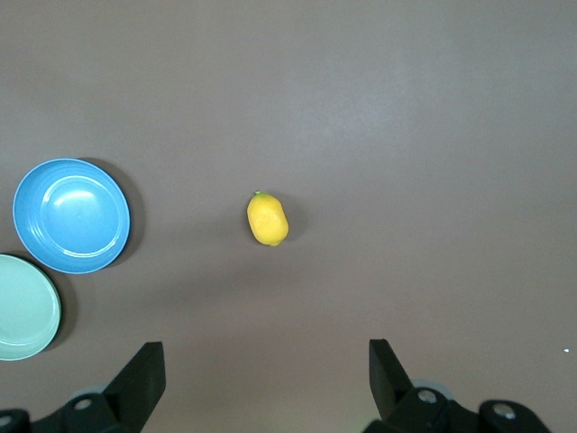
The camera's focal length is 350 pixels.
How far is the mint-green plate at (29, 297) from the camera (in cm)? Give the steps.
Actual size ≈ 16.7 cm
Edges: (30, 264), (30, 355)
Size in the image = 355 − 264 = 91 px
Depth = focal length × actual size ÷ size in the image = 350 × 16.7 ÷ 91 = 64.2 cm
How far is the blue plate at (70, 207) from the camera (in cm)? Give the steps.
Actual size ≈ 19.8 cm
Edges: (28, 173), (114, 258)
Size in the image = √((114 − 28)² + (258 − 173)²) = 121 px
Depth = focal length × actual size ÷ size in the image = 350 × 19.8 ÷ 121 = 57.3 cm
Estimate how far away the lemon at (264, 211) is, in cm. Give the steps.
Actual size ≈ 9.4 cm
Edges: (257, 191), (276, 246)
Size in the image = √((276 − 257)² + (246 − 191)²) = 58 px
Depth = focal length × actual size ÷ size in the image = 350 × 9.4 ÷ 58 = 56.7 cm
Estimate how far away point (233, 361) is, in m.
0.65
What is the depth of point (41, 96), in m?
0.57
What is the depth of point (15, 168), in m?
0.59
